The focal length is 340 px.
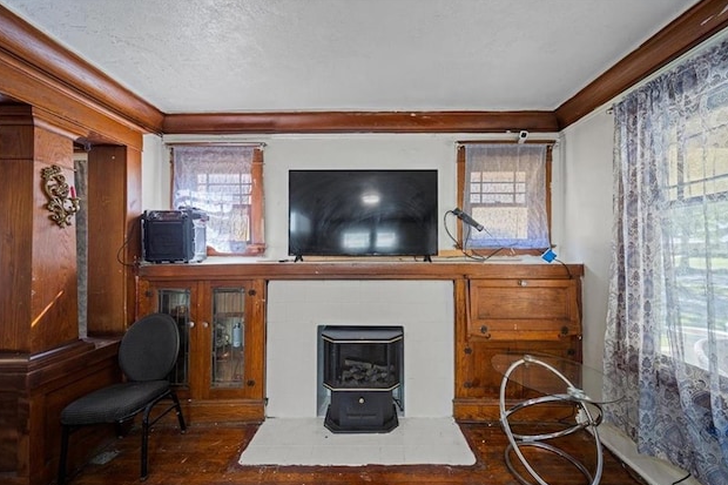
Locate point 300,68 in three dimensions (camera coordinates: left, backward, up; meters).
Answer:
(0.38, -2.06, 1.04)

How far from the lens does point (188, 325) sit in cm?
260

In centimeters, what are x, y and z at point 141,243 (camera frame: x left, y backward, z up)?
(168, -262, -1)

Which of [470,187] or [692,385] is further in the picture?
[470,187]

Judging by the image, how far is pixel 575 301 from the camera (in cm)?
248

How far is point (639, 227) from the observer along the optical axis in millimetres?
1901

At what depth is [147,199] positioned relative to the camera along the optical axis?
2.78 m

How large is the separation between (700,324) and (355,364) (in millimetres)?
1977

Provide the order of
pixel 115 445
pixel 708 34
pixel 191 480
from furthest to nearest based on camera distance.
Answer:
pixel 115 445, pixel 191 480, pixel 708 34

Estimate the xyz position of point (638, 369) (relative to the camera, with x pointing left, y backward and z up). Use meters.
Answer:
(-1.53, -1.89, -0.71)

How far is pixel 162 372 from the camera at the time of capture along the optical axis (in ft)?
7.66

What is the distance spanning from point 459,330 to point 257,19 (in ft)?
7.55

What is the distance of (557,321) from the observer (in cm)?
246

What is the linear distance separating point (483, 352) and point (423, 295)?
0.62m

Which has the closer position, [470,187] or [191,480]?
[191,480]

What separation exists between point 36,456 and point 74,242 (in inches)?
46.8

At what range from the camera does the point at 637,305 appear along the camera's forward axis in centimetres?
190

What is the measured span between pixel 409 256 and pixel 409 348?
0.71m

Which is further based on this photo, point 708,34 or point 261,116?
point 261,116

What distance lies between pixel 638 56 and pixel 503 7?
963 mm

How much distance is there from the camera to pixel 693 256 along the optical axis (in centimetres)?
162

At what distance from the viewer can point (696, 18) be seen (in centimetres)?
153

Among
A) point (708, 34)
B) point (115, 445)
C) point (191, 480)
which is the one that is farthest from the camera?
point (115, 445)
